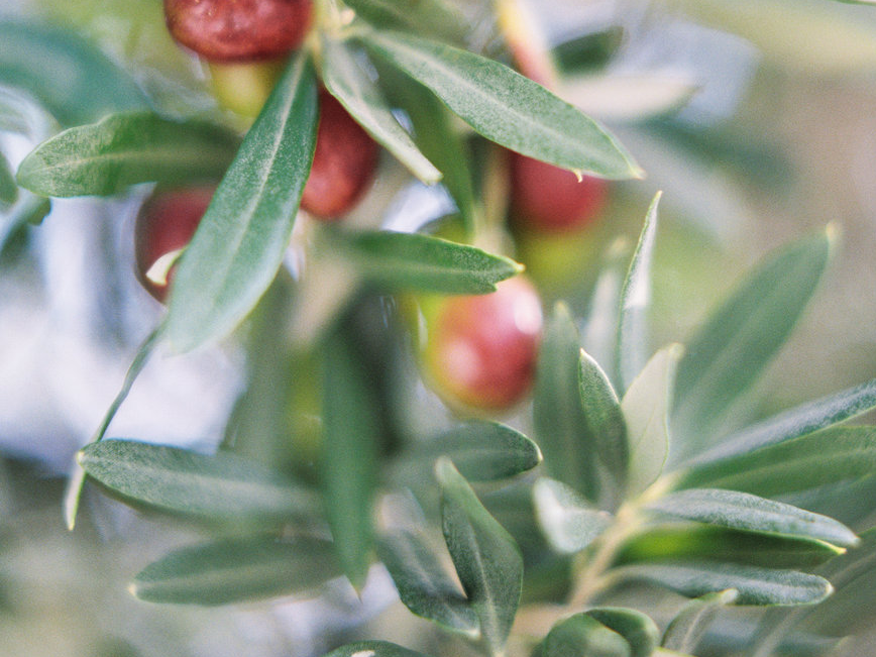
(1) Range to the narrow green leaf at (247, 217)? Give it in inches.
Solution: 6.4 inches.
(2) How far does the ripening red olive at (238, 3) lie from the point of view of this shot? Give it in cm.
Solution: 18.1 centimetres.
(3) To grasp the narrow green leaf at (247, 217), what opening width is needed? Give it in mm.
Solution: 11 millimetres.
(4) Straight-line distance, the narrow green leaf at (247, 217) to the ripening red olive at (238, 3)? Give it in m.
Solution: 0.037 metres.
